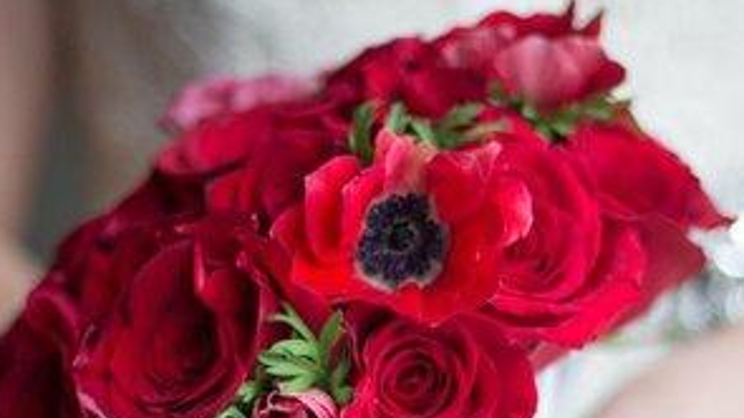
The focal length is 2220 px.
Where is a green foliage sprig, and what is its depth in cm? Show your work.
Location: (419, 127)
Edge pixels: (351, 129), (503, 124)
Span in pixels = √((503 - 351)² + (129 - 124)²) = 152 px
True span ≈ 4.4 cm
Depth = focal length · true span / span in pixels = 2220 · 4.4 / 152 = 64.3 cm
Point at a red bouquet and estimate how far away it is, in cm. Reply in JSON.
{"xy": [291, 363], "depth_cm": 59.8}
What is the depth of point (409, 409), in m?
0.603
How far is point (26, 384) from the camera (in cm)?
65.3
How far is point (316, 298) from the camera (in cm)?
59.7
